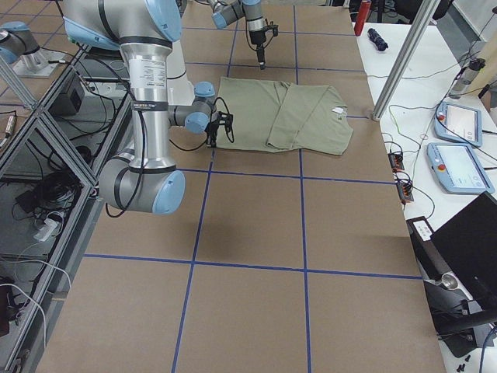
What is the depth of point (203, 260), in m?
1.027
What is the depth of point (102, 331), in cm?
89.4
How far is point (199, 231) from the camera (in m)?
1.087
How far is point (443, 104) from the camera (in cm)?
162.5
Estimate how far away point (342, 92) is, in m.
1.572
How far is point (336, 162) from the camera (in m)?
1.290
